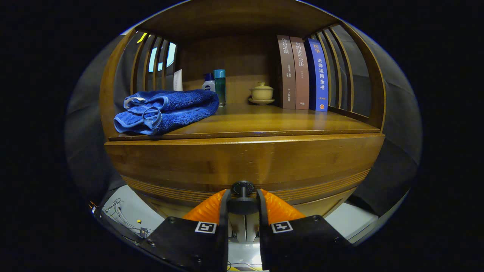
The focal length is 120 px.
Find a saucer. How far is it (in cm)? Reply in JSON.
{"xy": [261, 102], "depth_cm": 34.8}
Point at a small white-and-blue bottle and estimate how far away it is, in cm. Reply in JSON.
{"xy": [208, 84], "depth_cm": 35.3}
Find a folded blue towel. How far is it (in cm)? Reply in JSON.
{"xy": [166, 110], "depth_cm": 14.0}
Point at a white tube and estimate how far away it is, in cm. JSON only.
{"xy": [177, 80], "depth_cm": 31.5}
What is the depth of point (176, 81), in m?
0.317
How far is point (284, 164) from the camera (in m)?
0.132
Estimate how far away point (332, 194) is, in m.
0.144
